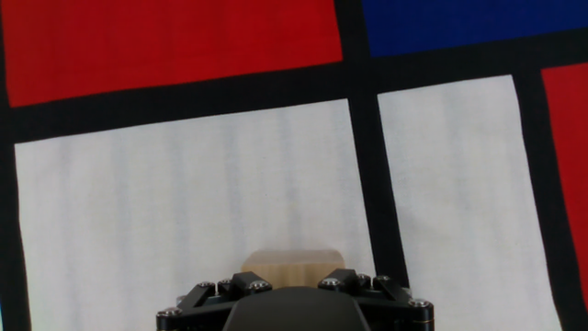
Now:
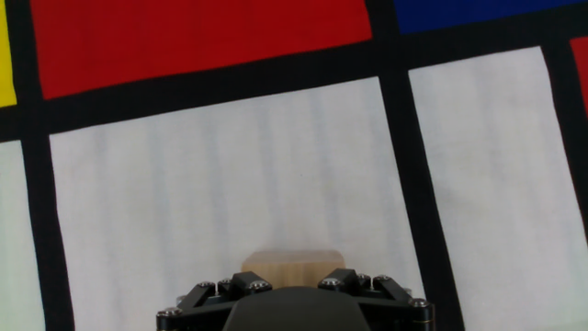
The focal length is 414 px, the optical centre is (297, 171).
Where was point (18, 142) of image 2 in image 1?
out of view
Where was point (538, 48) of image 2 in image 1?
[510, 76]
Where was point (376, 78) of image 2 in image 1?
[345, 100]
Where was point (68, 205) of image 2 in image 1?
[30, 215]
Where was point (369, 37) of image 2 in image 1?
[340, 58]
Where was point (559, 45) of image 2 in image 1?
[530, 74]
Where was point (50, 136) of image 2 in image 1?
[16, 145]
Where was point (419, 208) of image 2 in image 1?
[382, 233]
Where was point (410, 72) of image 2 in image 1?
[379, 95]
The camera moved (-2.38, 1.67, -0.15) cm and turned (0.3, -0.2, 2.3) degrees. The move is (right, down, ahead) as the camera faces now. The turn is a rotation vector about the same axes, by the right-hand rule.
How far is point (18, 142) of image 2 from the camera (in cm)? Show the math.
Same point in image 1: out of view, so can't triangulate
Depth by eye: about 30.9 cm
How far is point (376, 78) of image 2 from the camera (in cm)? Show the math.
Same point in image 1: (345, 100)
Lens distortion: small
Without the rotation = (345, 100) rotated by (-0.3, 0.2, -2.3) degrees = (344, 100)
Shift in x = 344 - 376 = -32 px
Pixels from centre = 344 - 297 = 47 px
Depth = (focal length * move right - pixels from centre * move ahead) / shift = (414 * (-2.38) - 47 * (-0.15)) / (-32) = (-985.32 - (-7.05)) / (-32) = -978.27 / (-32) = 30.6 cm
